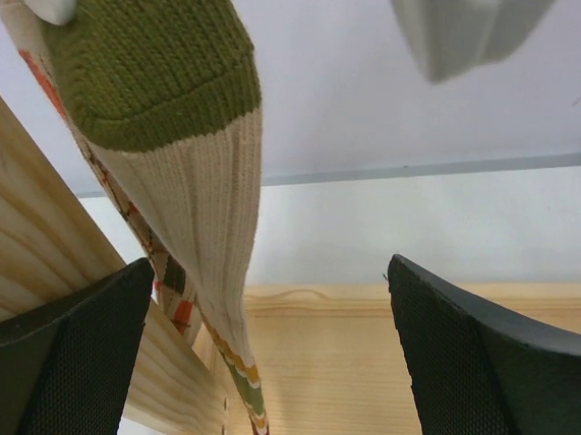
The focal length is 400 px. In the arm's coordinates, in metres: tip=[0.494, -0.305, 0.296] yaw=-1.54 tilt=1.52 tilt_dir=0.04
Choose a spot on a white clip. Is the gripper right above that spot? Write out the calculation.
White clip: at (47, 4)
Going straight down, the gripper lands at: (279, 412)
Error right in the picture ≈ -0.039 m
Error up in the picture ≈ 0.005 m
Picture right, in the arm's axes = (cos(yaw), sin(yaw)) = (cos(-1.54), sin(-1.54)) = (0.031, -1.000)
Picture up, in the arm's axes = (-sin(yaw), cos(yaw)) = (1.000, 0.031)
Move = error right × picture right + error up × picture up = -0.039 × (0.031, -1.000) + 0.005 × (1.000, 0.031) = (0.004, 0.039) m
Target = tip + move = (0.494, -0.305) + (0.004, 0.039) = (0.498, -0.266) m
Distance to move = √(0.004² + 0.039²) = 0.039 m
Lined up (within 0.02 m)? 0.039 ≥ 0.02, so no
